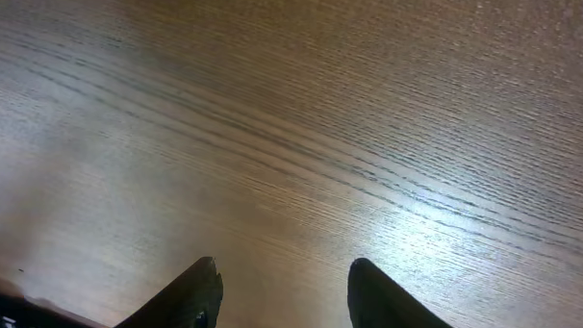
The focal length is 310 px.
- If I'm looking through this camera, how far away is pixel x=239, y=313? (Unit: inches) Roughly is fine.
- About 12 in
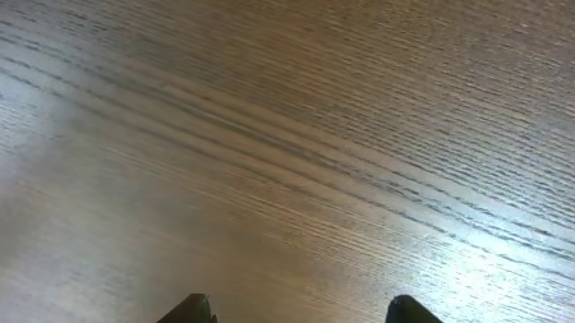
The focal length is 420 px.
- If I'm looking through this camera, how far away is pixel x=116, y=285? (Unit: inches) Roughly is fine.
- About 11 in
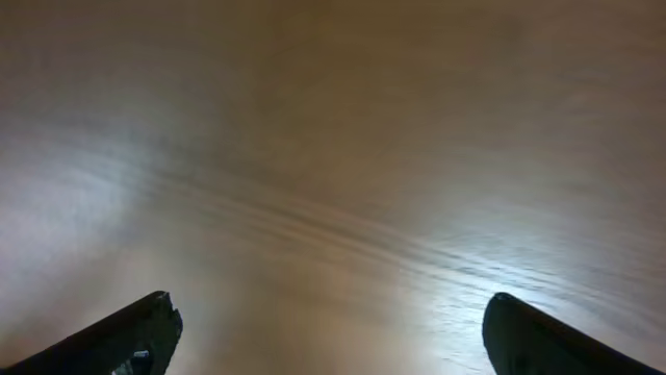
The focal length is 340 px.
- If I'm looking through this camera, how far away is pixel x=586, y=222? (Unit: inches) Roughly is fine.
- About 8 in
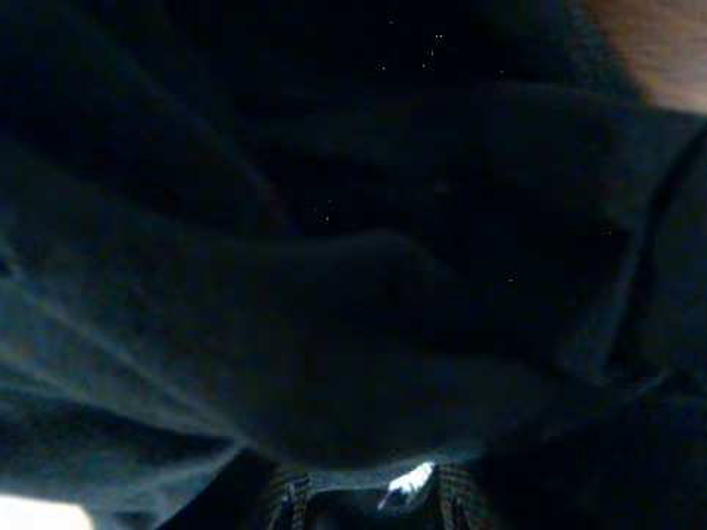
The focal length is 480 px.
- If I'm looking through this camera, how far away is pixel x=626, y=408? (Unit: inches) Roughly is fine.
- About 3 in
